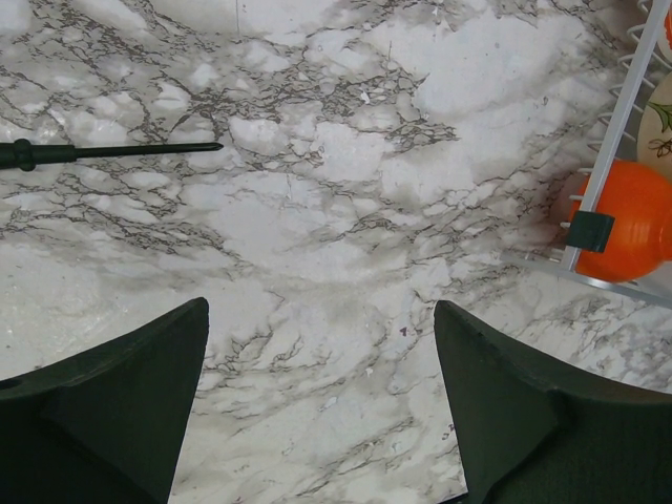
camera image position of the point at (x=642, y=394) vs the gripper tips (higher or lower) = lower
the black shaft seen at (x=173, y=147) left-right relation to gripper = left
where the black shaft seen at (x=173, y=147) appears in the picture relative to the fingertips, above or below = above
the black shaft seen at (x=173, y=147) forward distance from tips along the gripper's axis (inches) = 5
